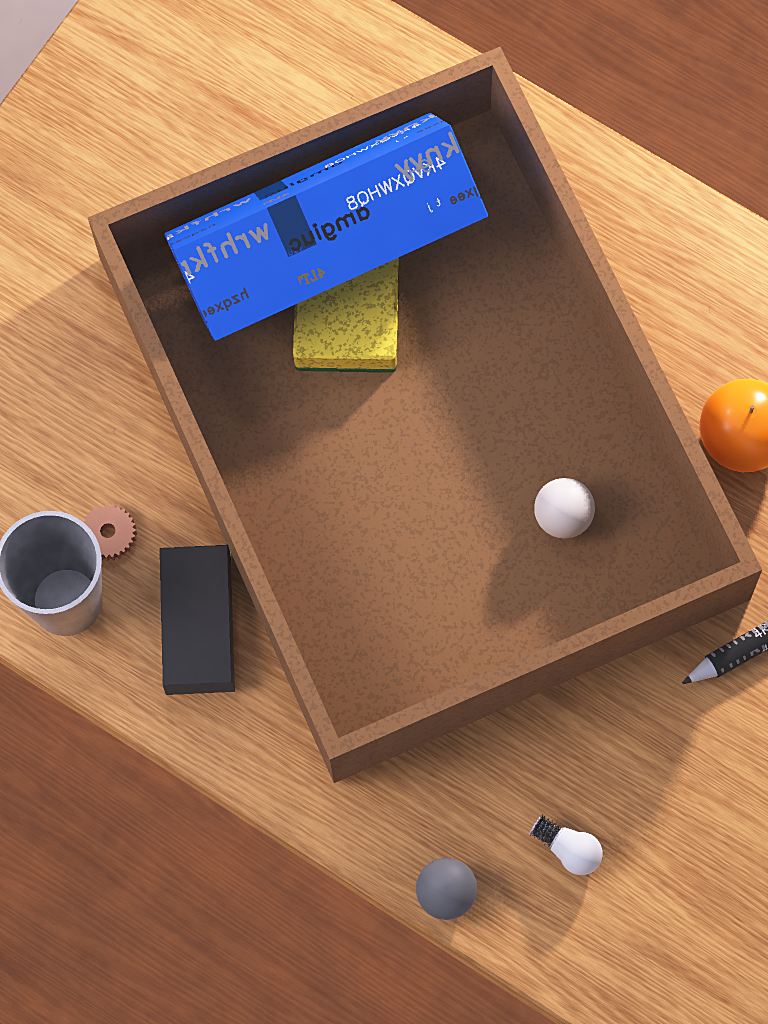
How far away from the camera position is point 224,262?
1.890m

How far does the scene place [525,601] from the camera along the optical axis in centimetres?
192.7

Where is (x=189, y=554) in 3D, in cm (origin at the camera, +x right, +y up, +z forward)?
(-12.8, -2.8, 191.7)

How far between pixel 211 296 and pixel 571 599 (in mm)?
309

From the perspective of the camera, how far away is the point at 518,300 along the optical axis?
198.8cm

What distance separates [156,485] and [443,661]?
22.7cm

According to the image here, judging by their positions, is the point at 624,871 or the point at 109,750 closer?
the point at 624,871

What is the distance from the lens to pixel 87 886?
2.708m

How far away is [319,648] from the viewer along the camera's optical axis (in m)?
1.921

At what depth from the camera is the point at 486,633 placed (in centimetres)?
192.2

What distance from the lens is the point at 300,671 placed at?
1842 millimetres

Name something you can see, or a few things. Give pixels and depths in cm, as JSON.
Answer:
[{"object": "bulb", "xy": [569, 846], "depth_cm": 185.8}, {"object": "box", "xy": [326, 224], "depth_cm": 189.5}]

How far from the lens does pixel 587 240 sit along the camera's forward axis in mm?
1923

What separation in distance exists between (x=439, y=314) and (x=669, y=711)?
1.028 feet

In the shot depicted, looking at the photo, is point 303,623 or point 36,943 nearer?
point 303,623

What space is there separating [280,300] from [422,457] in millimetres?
148

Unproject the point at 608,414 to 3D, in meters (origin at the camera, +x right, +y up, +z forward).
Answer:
(0.151, 0.065, 1.964)

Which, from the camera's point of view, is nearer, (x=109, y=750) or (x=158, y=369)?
(x=158, y=369)
